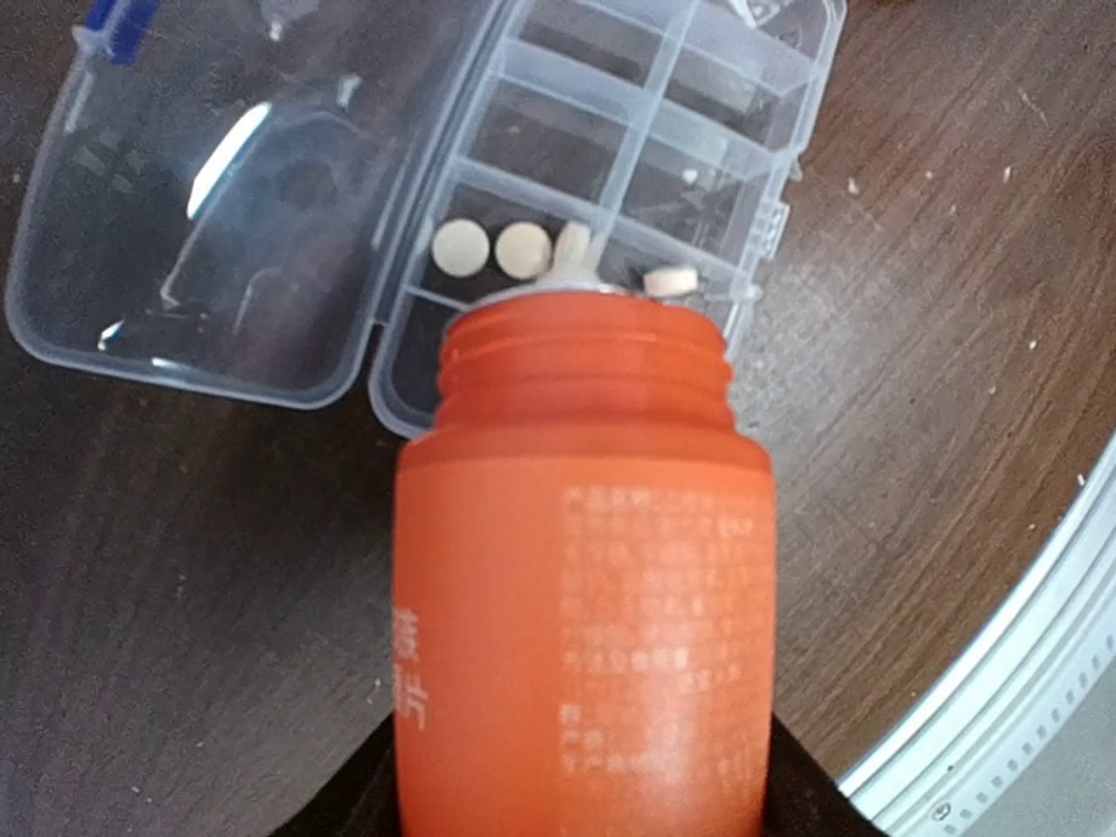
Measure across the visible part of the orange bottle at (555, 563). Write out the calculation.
Real size: about 4.6 cm
Opposite edges: (396, 563), (775, 563)
Size in pixels = 775 - 396 = 379 px
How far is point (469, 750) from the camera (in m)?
0.056
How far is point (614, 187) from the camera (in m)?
0.110
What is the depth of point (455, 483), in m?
0.062
